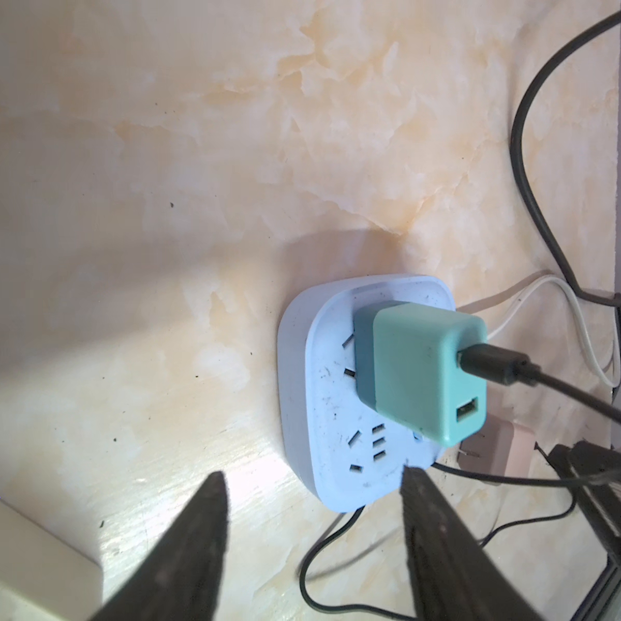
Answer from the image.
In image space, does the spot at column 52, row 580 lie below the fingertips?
Yes.
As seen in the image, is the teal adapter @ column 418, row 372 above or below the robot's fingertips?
In the image, the teal adapter @ column 418, row 372 is above the robot's fingertips.
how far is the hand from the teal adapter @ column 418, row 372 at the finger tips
The distance separating the teal adapter @ column 418, row 372 from the fingertips is 0.053 m.
